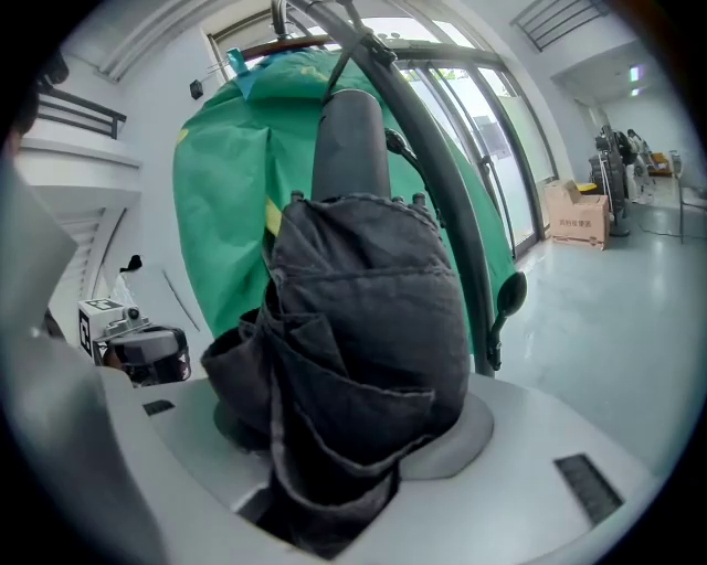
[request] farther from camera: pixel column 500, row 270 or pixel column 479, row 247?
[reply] Pixel column 500, row 270
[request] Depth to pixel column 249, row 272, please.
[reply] 0.143 meters
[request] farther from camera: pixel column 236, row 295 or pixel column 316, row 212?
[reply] Pixel column 236, row 295
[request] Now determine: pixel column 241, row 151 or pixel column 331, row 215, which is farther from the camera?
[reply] Pixel column 241, row 151
